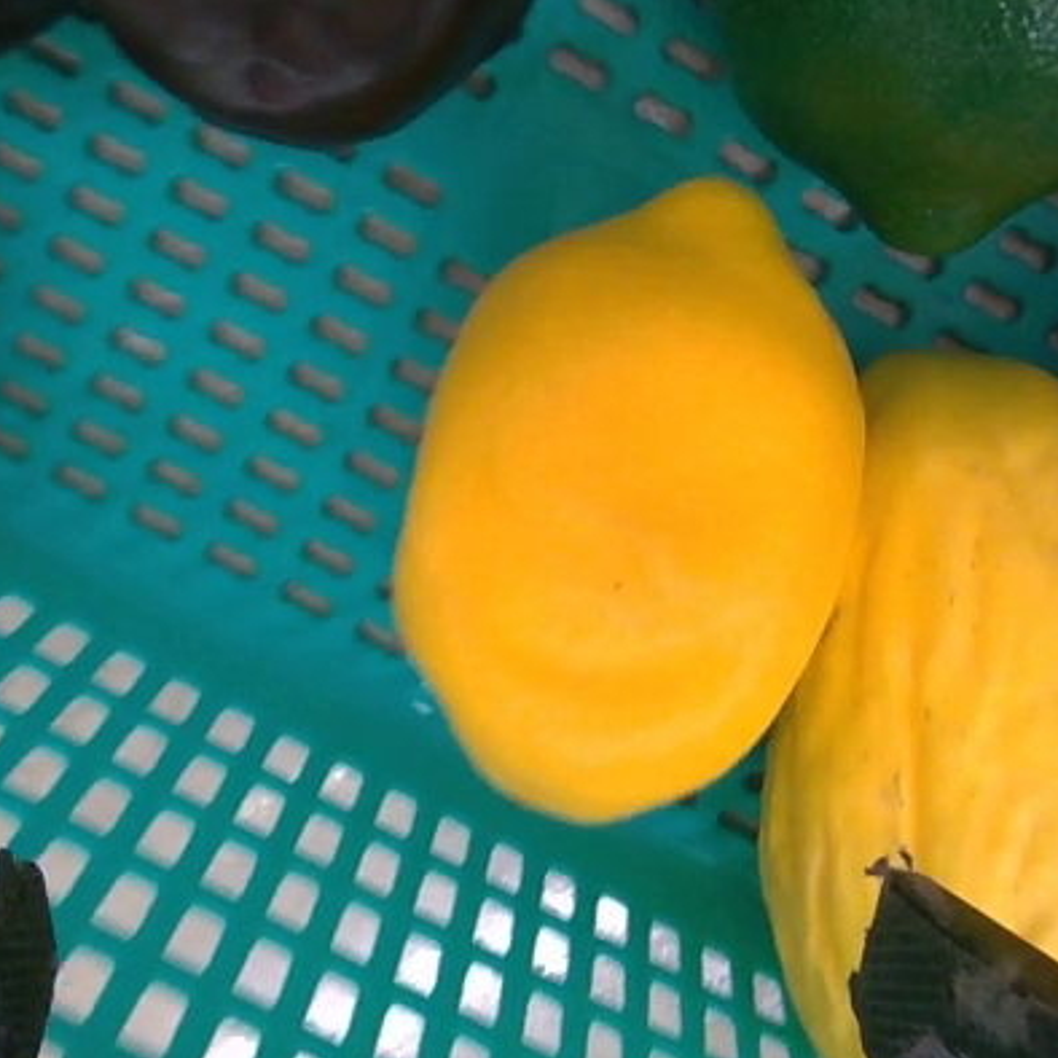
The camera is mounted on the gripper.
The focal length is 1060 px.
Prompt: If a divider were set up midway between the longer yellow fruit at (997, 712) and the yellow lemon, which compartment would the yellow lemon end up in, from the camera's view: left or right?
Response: Left

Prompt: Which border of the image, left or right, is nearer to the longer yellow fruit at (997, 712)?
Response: Right

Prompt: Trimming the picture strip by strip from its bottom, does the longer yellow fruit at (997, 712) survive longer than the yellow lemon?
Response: No

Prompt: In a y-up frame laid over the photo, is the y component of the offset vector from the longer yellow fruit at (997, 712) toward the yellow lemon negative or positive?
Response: Positive

